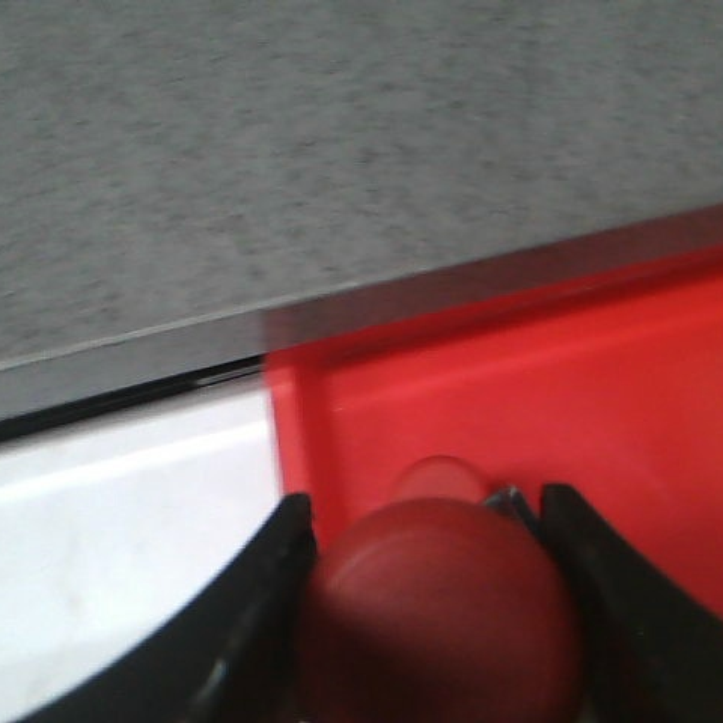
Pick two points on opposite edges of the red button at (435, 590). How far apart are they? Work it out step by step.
Actual span ≈ 3.2 cm
Opposite edges: (309, 590), (568, 590)
Span in pixels = 568 - 309 = 259 px
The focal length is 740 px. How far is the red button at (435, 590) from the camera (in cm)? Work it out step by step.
Distance = focal length * actual span / span in pixels = 740 * 3.2 / 259 = 9.1 cm
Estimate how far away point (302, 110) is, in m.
0.33
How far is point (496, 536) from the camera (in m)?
0.09
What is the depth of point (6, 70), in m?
0.35
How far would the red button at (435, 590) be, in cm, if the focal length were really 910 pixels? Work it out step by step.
Distance = focal length * actual span / span in pixels = 910 * 3.2 / 259 = 11.2 cm
